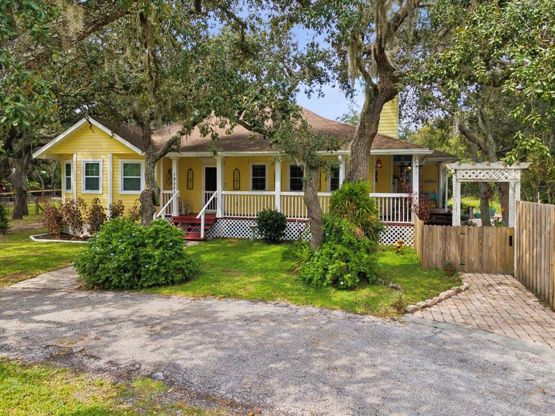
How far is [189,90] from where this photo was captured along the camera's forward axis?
11.1 m

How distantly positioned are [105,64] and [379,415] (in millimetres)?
11304

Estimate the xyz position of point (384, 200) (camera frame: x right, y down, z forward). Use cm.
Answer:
(404, -30, 1490)

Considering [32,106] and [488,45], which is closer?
[32,106]

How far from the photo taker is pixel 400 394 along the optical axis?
357 cm

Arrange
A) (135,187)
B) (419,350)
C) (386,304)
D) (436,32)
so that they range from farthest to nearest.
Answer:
(135,187)
(436,32)
(386,304)
(419,350)

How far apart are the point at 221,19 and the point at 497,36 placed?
8.19 metres

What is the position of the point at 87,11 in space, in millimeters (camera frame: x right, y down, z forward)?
(-4218, -4362, 8758)

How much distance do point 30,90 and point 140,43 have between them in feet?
16.6

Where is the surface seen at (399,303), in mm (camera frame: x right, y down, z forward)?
(1994, 1559, 6465)

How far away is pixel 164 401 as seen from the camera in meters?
3.45

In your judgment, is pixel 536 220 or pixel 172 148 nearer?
pixel 536 220

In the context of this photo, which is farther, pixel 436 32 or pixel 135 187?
pixel 135 187

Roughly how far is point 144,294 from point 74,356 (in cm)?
291

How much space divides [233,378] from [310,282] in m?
3.82

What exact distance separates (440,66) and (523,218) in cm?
339

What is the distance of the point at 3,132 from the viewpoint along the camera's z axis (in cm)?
1766

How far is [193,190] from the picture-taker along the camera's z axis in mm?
16547

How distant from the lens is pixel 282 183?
1559cm

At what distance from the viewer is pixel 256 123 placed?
1089 cm

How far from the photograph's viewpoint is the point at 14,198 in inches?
1412

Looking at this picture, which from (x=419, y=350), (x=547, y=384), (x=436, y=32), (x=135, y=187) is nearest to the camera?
(x=547, y=384)

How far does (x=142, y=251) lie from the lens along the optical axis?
7809 mm
